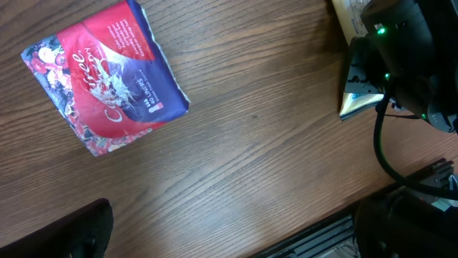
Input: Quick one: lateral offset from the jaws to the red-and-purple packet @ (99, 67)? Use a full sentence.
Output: The horizontal offset in the image from the tool tip to the red-and-purple packet @ (99, 67) is 130 millimetres to the left.
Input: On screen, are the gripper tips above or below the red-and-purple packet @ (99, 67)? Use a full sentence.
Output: The gripper tips appear below the red-and-purple packet @ (99, 67) in the shot.
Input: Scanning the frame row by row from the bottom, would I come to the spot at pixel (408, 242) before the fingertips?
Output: Yes.
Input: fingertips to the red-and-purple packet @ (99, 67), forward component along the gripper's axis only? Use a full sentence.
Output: The gripper's remaining advance to be level with the red-and-purple packet @ (99, 67) is 163 millimetres.
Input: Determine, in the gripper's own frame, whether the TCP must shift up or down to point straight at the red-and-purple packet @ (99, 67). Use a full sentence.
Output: To aim directly at the red-and-purple packet @ (99, 67), the end effector must shift, in its own frame, up.
